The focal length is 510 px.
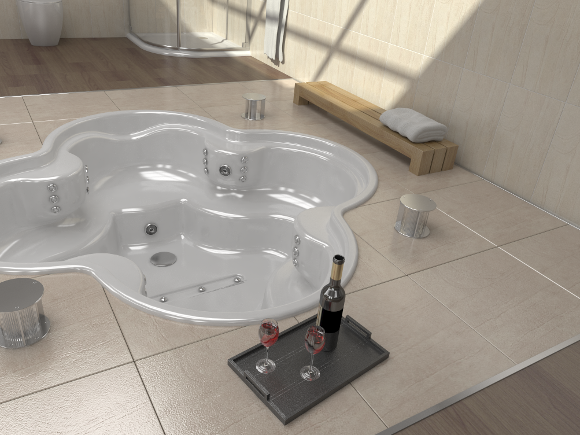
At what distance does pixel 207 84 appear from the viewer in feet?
12.5

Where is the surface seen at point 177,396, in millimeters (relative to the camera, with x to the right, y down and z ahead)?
(-290, 460, 1318)

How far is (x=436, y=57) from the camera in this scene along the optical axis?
2873mm

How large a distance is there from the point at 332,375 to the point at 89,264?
91cm

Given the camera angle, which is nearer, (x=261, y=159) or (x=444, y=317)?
(x=444, y=317)

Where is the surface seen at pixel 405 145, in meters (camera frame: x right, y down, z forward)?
(0.61, -0.38, 2.72)

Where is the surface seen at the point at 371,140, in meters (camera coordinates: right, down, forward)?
(0.49, -0.46, 3.09)

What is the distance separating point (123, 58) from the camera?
4282mm

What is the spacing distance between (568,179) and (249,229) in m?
1.66

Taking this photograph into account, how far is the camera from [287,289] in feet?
7.82

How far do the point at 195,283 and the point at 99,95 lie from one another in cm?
150

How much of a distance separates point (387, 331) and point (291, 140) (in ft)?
5.47

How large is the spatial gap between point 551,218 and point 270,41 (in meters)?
2.74

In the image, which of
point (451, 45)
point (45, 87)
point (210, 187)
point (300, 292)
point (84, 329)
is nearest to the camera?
point (84, 329)

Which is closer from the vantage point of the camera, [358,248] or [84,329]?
[84,329]

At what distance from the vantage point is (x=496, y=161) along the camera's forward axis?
266 cm

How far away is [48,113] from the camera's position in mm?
3001

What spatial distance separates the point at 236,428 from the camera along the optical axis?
1.25 m

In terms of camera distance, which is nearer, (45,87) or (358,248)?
(358,248)

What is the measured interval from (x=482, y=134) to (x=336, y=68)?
4.44 feet

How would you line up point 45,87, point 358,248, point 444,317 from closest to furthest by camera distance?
point 444,317, point 358,248, point 45,87

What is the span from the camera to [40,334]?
1.46 m

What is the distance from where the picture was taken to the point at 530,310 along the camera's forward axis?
1.77m
